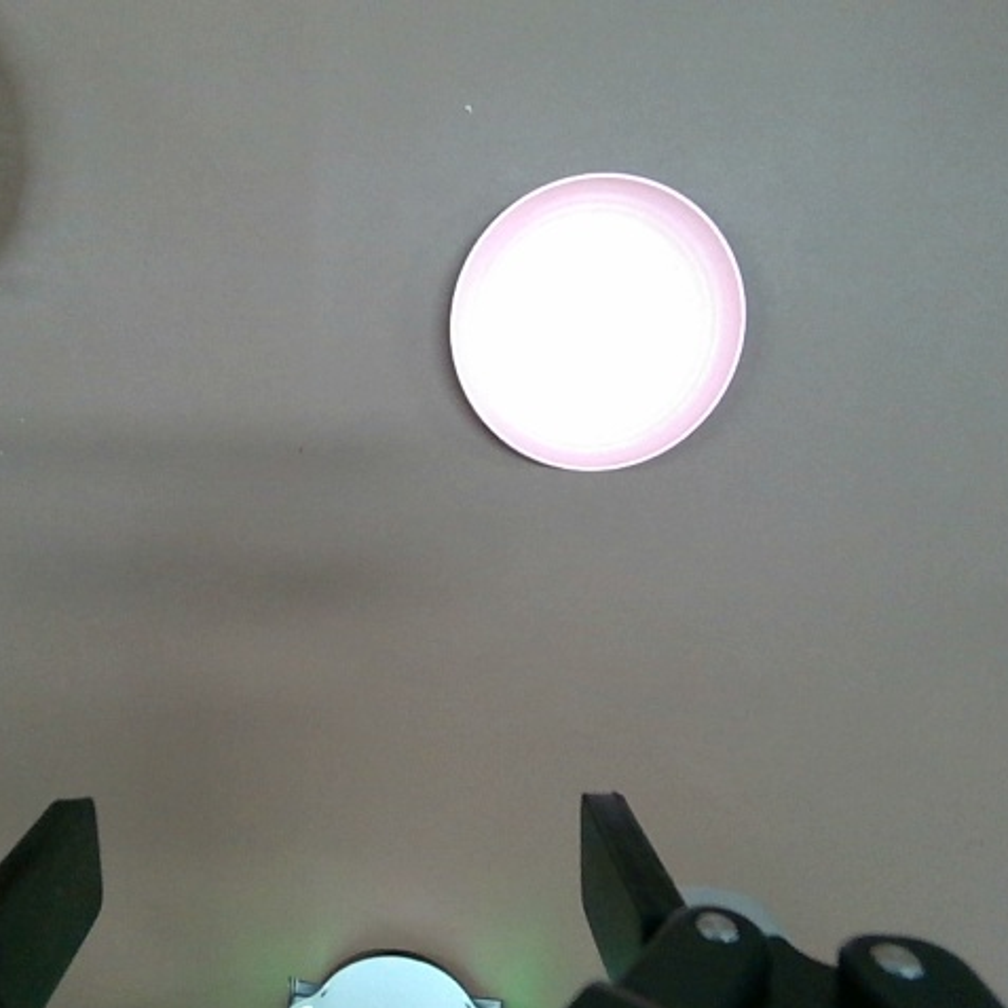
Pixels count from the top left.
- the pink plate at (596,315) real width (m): 0.197
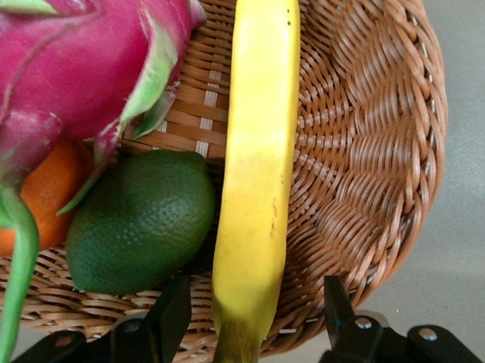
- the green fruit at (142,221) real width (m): 0.074
